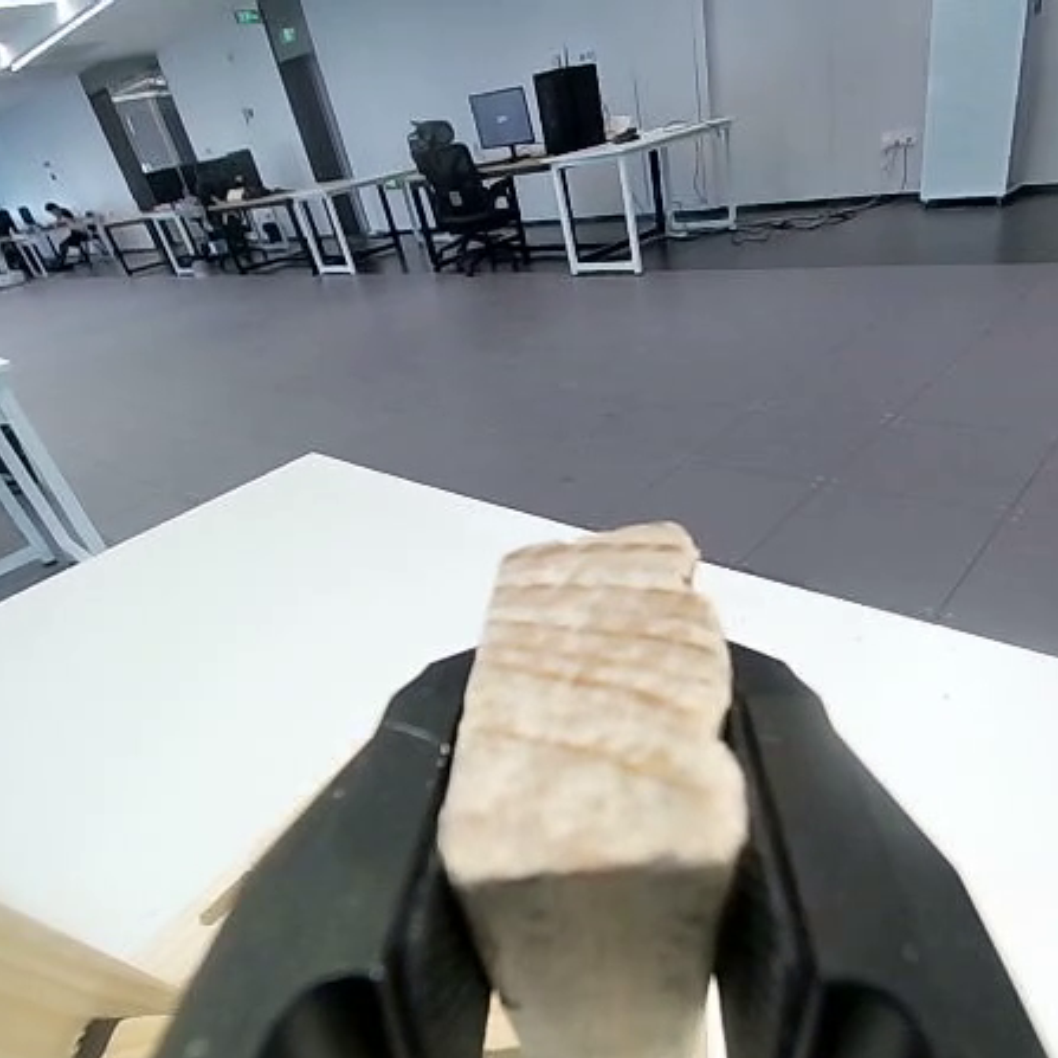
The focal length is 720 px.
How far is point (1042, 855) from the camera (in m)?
0.293
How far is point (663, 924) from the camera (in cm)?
6.3
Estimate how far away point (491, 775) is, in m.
0.065
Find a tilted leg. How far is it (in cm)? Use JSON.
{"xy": [592, 711], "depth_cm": 6.9}
